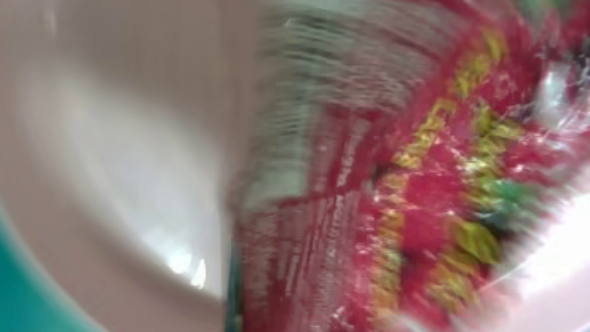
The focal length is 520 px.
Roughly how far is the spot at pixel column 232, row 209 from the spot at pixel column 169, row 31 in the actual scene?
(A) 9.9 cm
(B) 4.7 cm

(B) 4.7 cm

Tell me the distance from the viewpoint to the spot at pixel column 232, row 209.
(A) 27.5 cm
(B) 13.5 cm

(B) 13.5 cm

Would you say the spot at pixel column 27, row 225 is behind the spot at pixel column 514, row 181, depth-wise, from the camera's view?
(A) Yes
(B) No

(B) No

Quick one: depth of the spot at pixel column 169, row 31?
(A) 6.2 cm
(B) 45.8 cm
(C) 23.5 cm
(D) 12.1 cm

(D) 12.1 cm

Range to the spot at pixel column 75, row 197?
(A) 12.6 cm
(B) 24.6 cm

(A) 12.6 cm

